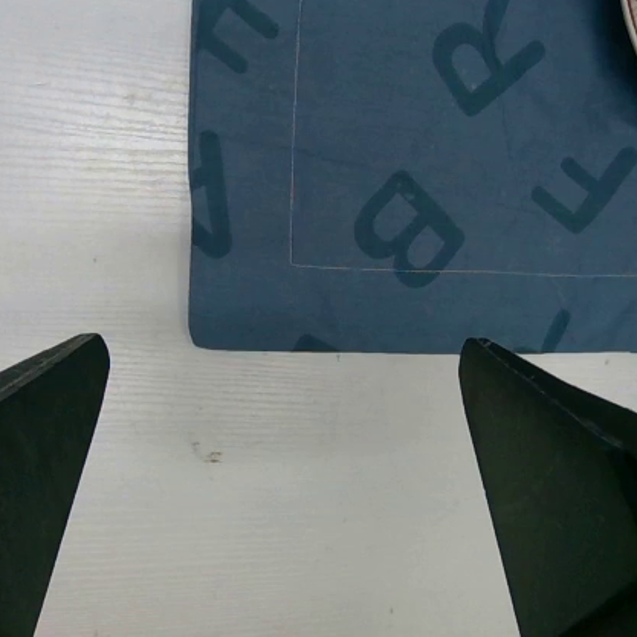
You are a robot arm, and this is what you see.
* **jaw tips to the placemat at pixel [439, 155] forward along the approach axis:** 6.6 in
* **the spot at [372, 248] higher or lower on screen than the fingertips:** higher
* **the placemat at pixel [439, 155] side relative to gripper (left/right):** right
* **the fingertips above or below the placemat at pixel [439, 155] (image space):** below
